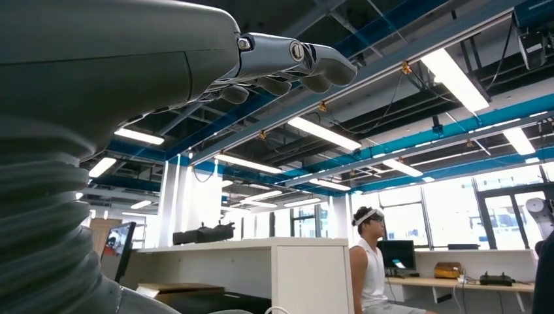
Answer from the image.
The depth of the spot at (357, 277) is 199 cm.
